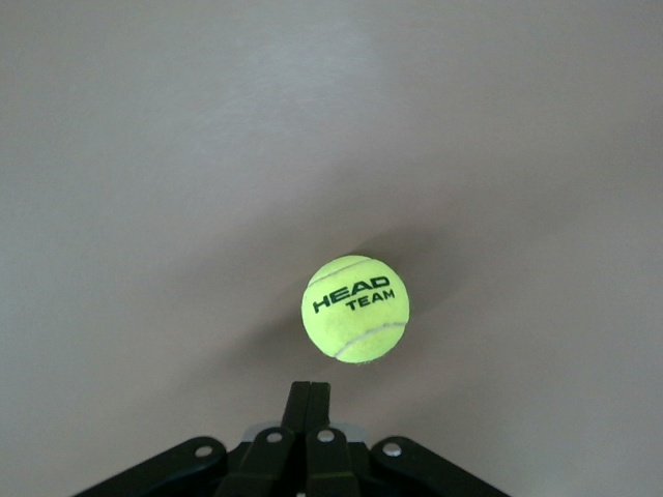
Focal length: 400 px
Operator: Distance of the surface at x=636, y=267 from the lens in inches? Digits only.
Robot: 11.3
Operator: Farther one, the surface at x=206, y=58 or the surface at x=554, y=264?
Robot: surface at x=554, y=264
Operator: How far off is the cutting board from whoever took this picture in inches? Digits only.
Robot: Not in frame
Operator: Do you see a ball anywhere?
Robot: Yep
